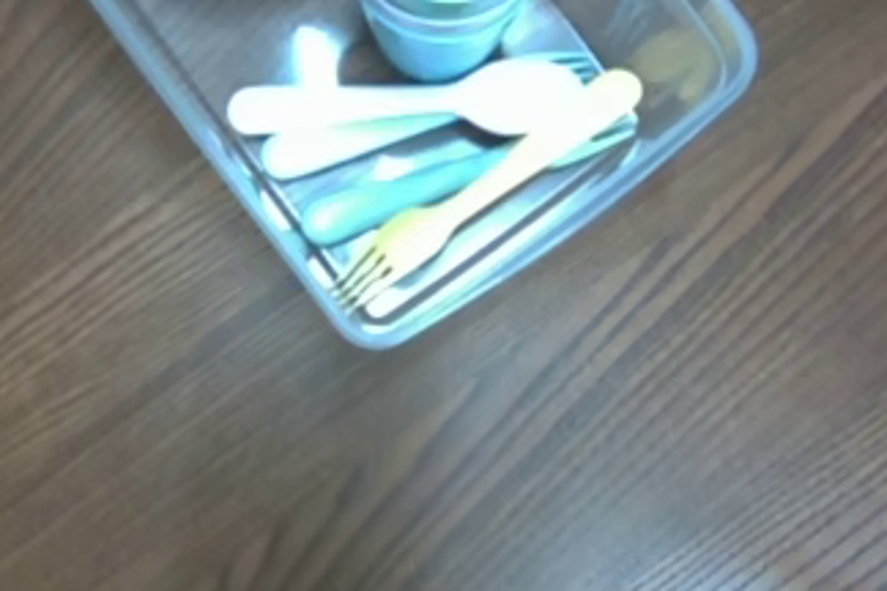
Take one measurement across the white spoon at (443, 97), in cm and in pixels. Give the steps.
Physical size ≈ 15.6 cm
Edge pixels: (234, 97), (576, 97)
Size in pixels = 576 − 234 = 342 px
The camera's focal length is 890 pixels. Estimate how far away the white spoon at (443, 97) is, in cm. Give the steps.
Distance from the camera = focal length × physical size / size in pixels = 890 × 15.6 / 342 = 40.6 cm
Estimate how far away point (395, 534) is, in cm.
42.2
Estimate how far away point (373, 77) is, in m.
0.424
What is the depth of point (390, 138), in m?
0.415
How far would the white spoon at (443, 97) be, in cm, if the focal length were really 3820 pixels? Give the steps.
Distance from the camera = focal length × physical size / size in pixels = 3820 × 15.6 / 342 = 174.2 cm
